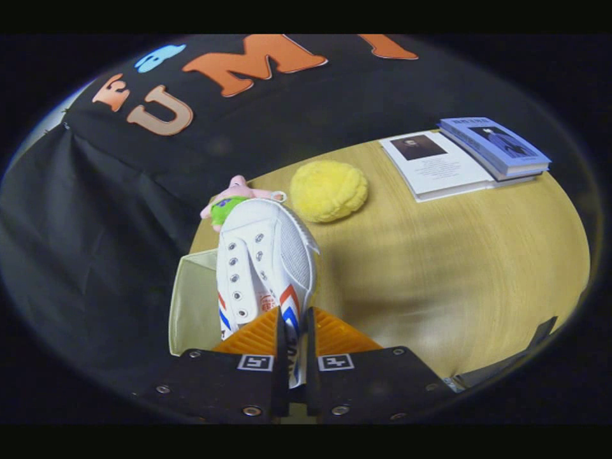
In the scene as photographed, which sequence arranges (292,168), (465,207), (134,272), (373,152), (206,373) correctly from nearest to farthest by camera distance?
(206,373)
(465,207)
(373,152)
(292,168)
(134,272)

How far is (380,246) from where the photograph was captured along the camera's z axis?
356 millimetres

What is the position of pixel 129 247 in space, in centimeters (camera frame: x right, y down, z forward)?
(-92.5, 9.4, 80.8)

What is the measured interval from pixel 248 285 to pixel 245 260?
2.2 centimetres

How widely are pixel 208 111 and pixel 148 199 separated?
0.688m

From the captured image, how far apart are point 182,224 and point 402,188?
46.14 inches

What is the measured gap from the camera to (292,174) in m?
0.640

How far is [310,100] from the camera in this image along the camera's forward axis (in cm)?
53.6

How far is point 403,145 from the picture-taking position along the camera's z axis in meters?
0.451

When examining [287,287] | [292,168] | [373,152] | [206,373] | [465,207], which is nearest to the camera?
[206,373]

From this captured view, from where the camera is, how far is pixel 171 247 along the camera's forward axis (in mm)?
1072

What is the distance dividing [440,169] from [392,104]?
0.350 m

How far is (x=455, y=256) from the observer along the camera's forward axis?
27.6cm

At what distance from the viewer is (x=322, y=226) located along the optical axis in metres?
0.443

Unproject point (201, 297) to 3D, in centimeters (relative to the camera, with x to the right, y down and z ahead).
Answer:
(-20.9, 15.6, 36.3)

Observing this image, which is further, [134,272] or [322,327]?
[134,272]

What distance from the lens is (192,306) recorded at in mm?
337

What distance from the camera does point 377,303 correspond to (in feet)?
0.998

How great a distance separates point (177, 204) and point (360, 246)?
1084 millimetres

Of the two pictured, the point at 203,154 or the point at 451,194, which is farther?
the point at 203,154

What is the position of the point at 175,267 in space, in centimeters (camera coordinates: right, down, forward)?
(-79.2, 25.8, 107.7)

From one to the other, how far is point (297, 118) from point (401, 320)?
2.261 ft

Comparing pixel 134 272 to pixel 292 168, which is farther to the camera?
pixel 134 272
